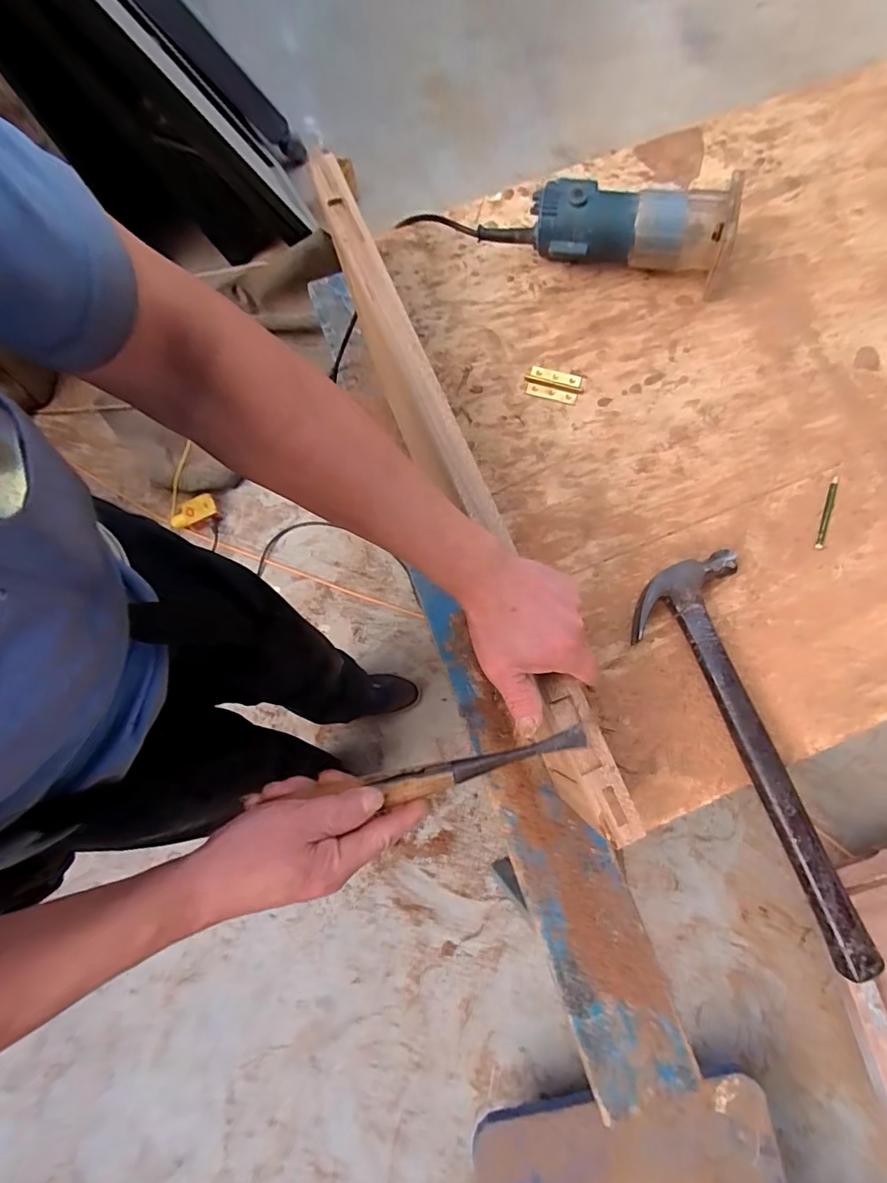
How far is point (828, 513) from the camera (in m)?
0.549
